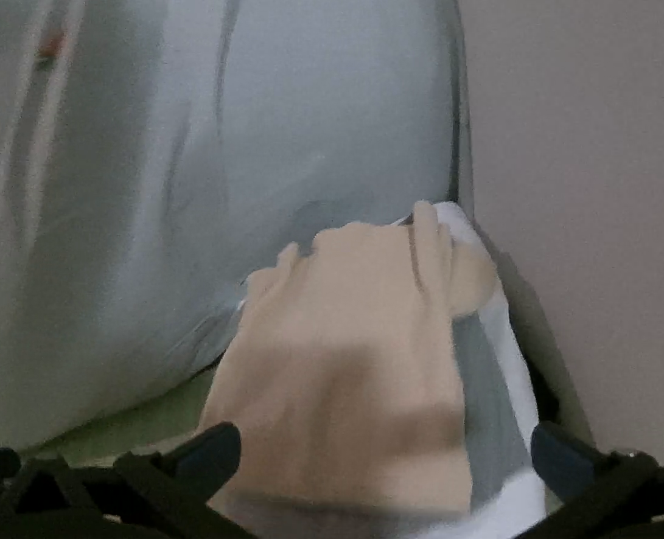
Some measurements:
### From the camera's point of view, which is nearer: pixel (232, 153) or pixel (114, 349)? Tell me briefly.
Should be pixel (232, 153).

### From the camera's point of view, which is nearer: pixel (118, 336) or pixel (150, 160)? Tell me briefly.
Should be pixel (150, 160).

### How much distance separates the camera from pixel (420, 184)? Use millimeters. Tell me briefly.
Approximately 393 mm.

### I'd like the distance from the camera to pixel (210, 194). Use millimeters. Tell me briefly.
Somewhere near 368 mm.

